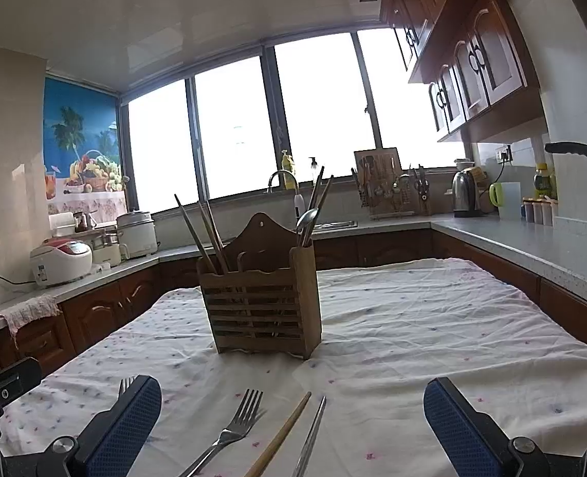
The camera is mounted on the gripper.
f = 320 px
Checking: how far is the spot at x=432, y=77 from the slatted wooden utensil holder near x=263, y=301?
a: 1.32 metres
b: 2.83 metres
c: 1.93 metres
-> c
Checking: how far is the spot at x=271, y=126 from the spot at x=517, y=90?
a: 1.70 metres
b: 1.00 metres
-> a
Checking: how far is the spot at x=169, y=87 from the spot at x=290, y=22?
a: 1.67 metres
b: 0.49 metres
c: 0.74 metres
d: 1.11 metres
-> d
